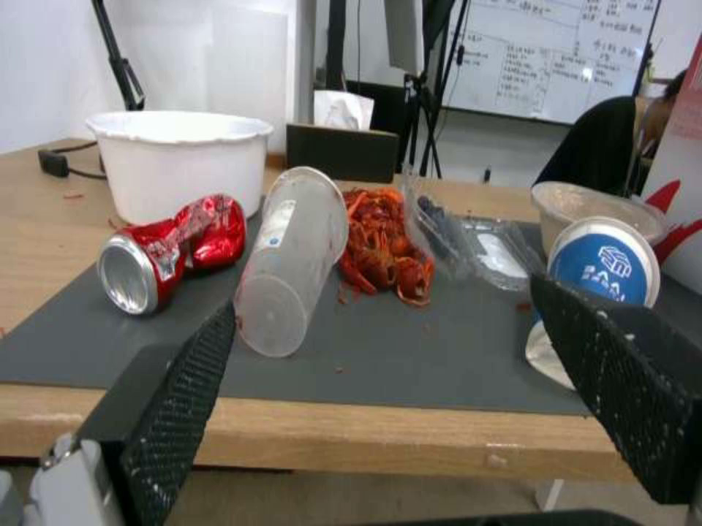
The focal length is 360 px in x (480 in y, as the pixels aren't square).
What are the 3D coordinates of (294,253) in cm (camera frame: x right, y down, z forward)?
(-4.4, -0.7, 28.1)

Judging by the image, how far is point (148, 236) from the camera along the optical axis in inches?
11.83

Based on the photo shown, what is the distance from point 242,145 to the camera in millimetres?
441

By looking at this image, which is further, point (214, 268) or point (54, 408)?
point (214, 268)

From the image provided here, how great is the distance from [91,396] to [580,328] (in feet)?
0.92

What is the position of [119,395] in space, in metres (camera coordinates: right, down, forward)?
(-0.049, 0.021, 0.075)

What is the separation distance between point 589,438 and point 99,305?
0.40 m

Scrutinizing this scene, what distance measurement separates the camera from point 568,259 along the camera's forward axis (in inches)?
12.90

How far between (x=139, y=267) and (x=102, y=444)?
0.25 m

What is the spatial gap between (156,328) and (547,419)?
313 millimetres

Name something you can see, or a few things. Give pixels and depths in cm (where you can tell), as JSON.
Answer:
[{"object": "crushed red can", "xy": [171, 248], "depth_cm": 30.8}, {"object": "clear shaker cup", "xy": [293, 255]}]

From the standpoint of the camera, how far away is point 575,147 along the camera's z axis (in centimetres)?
171.3

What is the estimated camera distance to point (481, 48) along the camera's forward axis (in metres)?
2.38

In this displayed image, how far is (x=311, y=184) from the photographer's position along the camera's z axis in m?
0.35

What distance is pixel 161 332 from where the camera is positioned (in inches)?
11.55

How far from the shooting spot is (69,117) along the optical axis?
773 mm

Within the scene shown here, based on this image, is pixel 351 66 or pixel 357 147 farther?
pixel 351 66

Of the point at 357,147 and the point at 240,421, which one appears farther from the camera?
the point at 357,147
